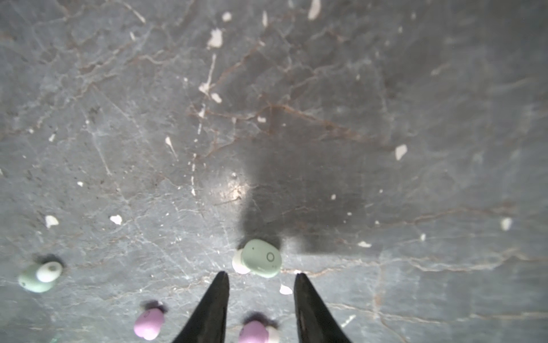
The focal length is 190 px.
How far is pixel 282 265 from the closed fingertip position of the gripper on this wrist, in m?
0.02

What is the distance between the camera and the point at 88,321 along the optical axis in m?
0.17

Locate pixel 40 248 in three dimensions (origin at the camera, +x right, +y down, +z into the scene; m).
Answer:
(-0.164, 0.053, 0.142)

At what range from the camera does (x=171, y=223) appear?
0.373 ft

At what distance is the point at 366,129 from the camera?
3.10 inches

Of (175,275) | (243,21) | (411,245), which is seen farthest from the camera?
(175,275)

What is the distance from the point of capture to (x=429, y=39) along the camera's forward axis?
0.214ft

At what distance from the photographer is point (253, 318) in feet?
0.45

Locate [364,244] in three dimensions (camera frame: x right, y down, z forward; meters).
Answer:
(0.053, 0.035, 0.100)

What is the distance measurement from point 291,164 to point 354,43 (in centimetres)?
4.9

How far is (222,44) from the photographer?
0.245 feet

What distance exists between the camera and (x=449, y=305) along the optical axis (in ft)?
0.35

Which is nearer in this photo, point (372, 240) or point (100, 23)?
point (100, 23)

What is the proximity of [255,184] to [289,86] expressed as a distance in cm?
4.5

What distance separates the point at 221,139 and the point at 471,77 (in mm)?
97

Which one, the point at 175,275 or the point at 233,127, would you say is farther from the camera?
the point at 175,275

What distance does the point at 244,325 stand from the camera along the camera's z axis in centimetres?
14.1

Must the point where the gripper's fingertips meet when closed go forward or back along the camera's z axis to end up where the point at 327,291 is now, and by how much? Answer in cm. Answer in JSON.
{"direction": "forward", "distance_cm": 2.2}

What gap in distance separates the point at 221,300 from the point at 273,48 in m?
0.09

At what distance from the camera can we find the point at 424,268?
0.10m

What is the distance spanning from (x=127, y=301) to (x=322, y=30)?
0.687 feet

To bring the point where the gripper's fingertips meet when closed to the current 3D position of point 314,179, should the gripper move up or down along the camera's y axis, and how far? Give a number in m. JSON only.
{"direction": "up", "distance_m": 0.047}

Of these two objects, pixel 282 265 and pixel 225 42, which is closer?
pixel 225 42

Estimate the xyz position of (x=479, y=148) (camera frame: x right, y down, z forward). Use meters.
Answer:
(0.086, -0.009, 0.076)

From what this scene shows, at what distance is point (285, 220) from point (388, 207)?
0.05 m

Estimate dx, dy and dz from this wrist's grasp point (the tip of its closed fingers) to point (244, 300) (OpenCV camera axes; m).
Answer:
(-0.011, 0.031, 0.036)

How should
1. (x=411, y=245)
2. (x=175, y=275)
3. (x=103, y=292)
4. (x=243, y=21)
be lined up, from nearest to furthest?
(x=243, y=21) < (x=411, y=245) < (x=175, y=275) < (x=103, y=292)
